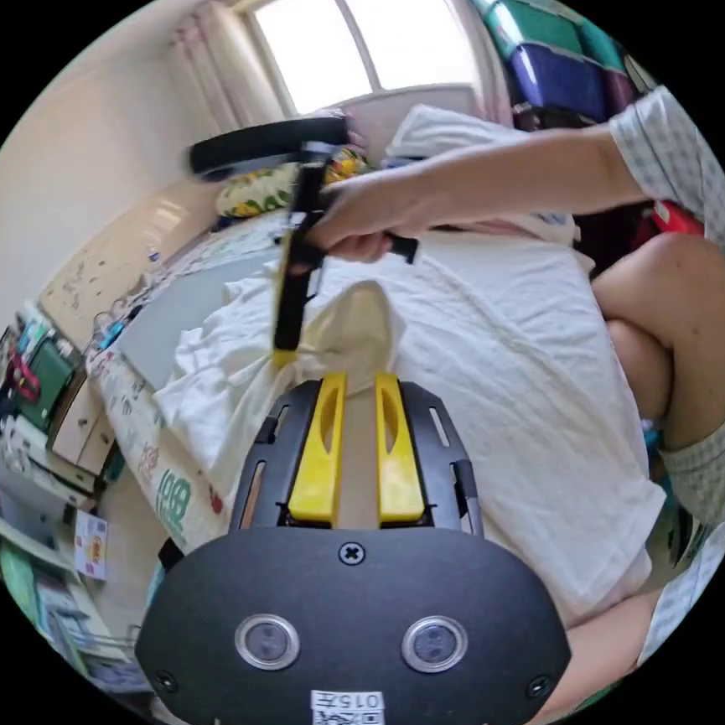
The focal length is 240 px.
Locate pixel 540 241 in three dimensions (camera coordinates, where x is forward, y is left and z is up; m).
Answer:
(0.318, -0.317, 0.217)

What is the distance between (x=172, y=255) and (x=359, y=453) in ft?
7.046

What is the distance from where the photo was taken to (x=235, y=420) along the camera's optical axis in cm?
24.6

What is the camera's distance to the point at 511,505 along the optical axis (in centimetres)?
13.0

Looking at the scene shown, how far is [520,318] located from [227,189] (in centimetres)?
192.7

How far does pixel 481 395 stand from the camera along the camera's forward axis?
18.9 cm

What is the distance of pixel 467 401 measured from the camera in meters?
0.189

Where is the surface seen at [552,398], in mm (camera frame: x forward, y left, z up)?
(164, -165, -30)

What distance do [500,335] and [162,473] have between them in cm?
48.6

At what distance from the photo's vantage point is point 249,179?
116.6 centimetres

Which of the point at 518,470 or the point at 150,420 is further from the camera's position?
the point at 150,420

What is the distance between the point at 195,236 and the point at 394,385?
2.291 meters

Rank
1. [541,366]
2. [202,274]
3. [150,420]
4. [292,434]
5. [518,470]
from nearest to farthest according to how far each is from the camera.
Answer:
[292,434]
[518,470]
[541,366]
[150,420]
[202,274]

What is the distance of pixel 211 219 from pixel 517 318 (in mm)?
2408

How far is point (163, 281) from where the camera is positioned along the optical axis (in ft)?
3.515

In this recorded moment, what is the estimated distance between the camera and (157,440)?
0.965ft

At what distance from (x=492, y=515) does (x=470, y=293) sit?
242 mm

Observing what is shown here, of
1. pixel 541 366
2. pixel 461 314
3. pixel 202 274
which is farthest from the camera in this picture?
pixel 202 274

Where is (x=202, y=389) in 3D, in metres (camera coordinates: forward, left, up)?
(0.297, 0.235, -0.038)

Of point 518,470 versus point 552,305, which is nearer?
point 518,470

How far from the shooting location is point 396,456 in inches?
2.99

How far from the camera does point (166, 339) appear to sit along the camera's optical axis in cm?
48.8

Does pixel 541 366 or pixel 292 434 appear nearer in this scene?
pixel 292 434
